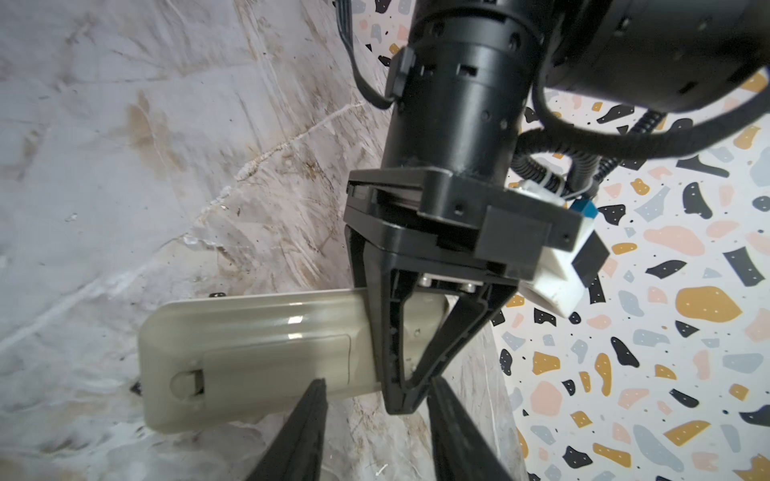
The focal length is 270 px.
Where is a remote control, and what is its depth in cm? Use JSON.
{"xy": [258, 346], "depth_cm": 10.4}
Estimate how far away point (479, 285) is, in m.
0.110
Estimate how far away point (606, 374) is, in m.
0.490
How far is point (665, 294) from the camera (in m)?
0.462
